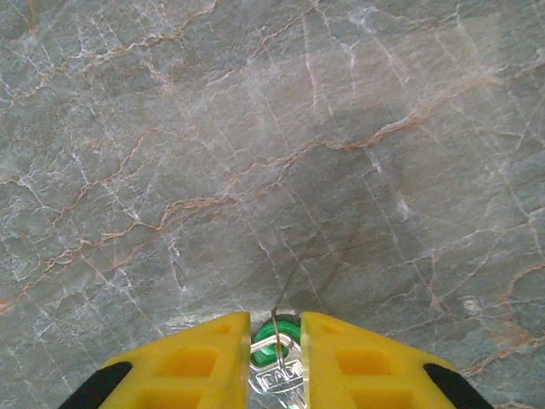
**How far into the scene is the key @ column 277, row 351, counting from the camera? Measure in mm. Spell it out.**
One hundred twelve millimetres.

**Which is farther away in this picture, the surface at column 140, row 284 or the surface at column 306, row 72?**
The surface at column 140, row 284.

**Which has the larger distance to the camera, the surface at column 40, row 88 or the surface at column 55, row 395?**
The surface at column 55, row 395.

**How far is the surface at column 193, row 334 from where the picture was taken? Measure in mm. Spell it out.**
Seventy-six millimetres.

**how far the key @ column 277, row 351 from the surface at column 40, row 88
Measure in mm. Spell it out.**
One hundred twenty-four millimetres.

**The surface at column 490, row 138 — depth? Measure in mm. Spell it out.**
Eighty-nine millimetres.

**What is the direct line distance between the surface at column 306, row 72 and the surface at column 55, row 395? Measure in mm. Spell it out.**
One hundred sixty-three millimetres.

